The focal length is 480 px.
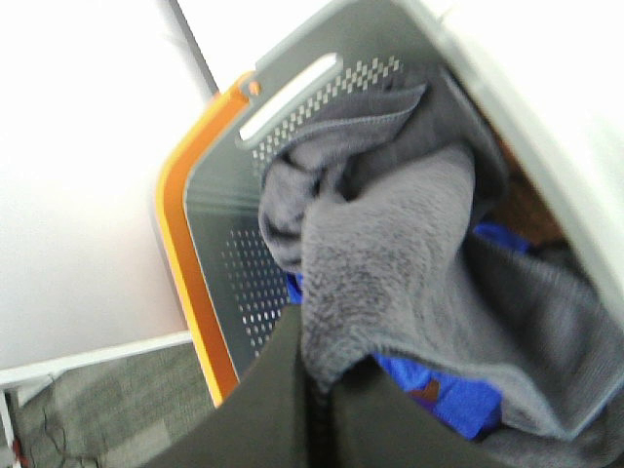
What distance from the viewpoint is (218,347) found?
15.82 inches

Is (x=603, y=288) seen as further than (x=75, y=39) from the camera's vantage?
No

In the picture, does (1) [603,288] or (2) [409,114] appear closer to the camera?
(1) [603,288]

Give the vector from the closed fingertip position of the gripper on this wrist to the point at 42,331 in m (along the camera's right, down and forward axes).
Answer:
(-0.186, 0.050, 0.217)

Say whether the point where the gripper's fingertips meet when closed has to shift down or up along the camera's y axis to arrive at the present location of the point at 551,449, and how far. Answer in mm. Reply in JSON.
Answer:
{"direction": "down", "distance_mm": 135}

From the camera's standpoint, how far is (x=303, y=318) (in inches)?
4.11

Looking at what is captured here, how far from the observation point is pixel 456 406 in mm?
388

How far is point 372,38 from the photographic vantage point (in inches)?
14.32

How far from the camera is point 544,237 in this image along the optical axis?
0.389 metres

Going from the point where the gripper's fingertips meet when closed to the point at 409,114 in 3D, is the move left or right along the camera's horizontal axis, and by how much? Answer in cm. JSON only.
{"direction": "right", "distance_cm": 8.1}

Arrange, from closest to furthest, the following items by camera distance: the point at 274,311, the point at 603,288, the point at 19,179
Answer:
the point at 603,288
the point at 19,179
the point at 274,311

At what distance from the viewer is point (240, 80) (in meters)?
0.365

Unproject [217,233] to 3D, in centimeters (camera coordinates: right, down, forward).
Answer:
(-8.8, 2.0, 45.7)

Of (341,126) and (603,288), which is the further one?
(341,126)

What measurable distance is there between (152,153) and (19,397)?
2.004m

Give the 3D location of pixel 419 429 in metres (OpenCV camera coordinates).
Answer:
(0.015, 0.030, 0.068)

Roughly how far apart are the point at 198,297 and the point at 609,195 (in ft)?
1.167

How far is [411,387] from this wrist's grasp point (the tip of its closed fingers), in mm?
325

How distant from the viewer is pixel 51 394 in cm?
189.9

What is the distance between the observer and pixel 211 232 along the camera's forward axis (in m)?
0.451

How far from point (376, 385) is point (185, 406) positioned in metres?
1.615

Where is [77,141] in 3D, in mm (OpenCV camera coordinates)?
(-216, -66, 449)

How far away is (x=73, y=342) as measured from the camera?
35.0 cm

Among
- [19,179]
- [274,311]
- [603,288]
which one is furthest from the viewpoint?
[274,311]

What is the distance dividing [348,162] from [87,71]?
29.9 centimetres

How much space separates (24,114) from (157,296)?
19.5 centimetres

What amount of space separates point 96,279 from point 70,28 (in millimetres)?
295
